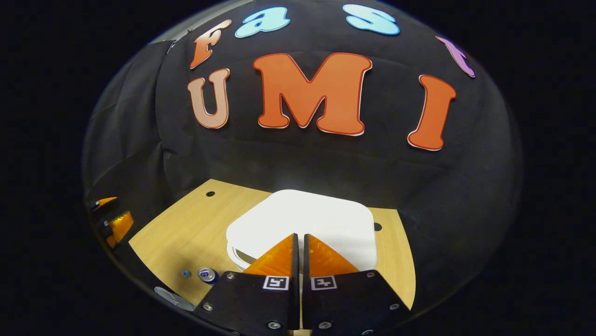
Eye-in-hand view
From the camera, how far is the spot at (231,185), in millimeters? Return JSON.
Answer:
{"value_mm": 786}
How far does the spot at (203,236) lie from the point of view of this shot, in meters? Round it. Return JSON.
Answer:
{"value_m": 0.43}
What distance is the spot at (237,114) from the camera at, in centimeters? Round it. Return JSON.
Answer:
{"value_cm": 51}
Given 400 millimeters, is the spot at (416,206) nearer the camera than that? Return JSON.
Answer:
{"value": false}
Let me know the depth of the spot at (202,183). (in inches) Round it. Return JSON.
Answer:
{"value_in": 31}
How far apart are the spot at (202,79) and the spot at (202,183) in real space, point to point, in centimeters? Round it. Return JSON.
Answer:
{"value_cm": 68}
